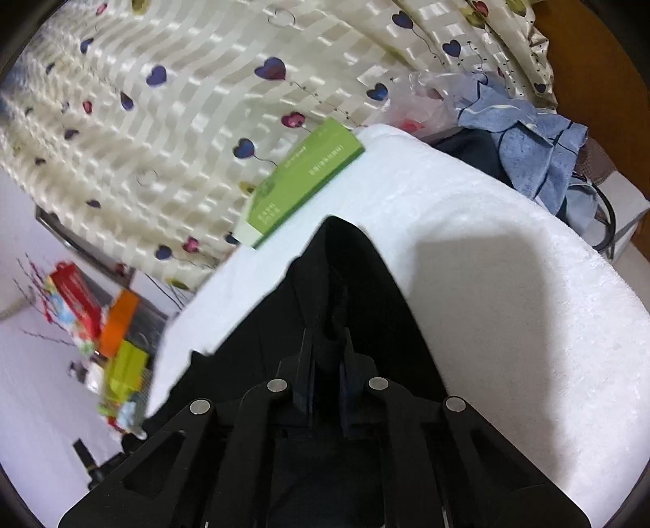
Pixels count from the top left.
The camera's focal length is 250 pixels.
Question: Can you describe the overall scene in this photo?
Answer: A black gripper is holding or pressing on a piece of black fabric that lies on a white, rounded surface. A green box and some blue denim-like cloth are also on the surface, with a shiny patterned curtain behind. Off to the left is a cluster of colourful items, including red, orange and yellow-green ones.

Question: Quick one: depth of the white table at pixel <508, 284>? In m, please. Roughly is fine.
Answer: 0.11m.

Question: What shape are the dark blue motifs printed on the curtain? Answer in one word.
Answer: Heart

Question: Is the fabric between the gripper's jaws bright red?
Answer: No, it's black.

